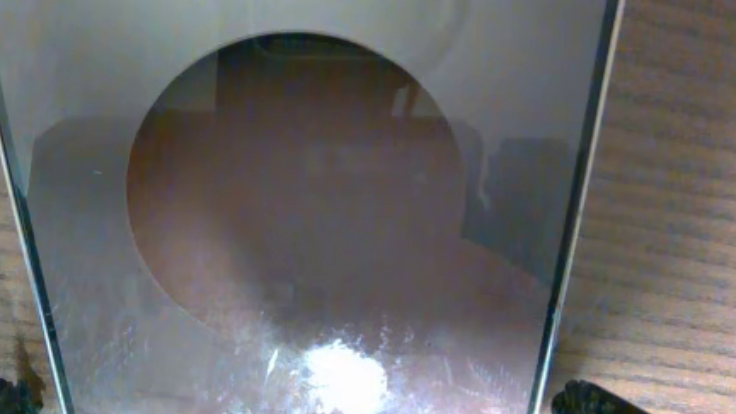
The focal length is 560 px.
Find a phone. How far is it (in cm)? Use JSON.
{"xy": [297, 87], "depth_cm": 7.1}
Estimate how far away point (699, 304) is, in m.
0.093
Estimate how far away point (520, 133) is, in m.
0.074
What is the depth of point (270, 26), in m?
0.068
